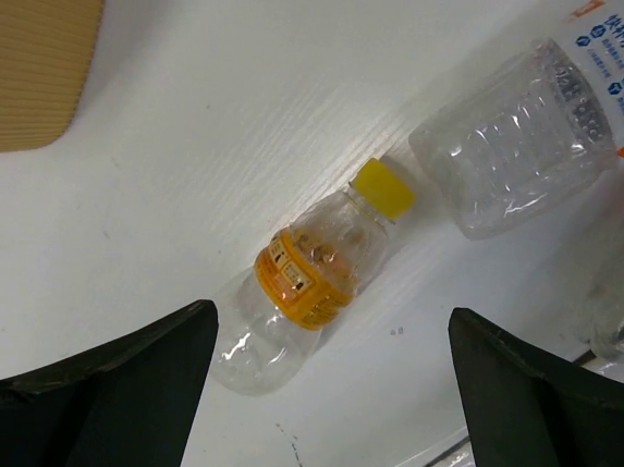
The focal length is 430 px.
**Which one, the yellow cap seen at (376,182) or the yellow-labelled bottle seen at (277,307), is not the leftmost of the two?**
the yellow cap

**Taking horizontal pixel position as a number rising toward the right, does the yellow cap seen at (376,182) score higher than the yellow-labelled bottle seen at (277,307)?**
yes

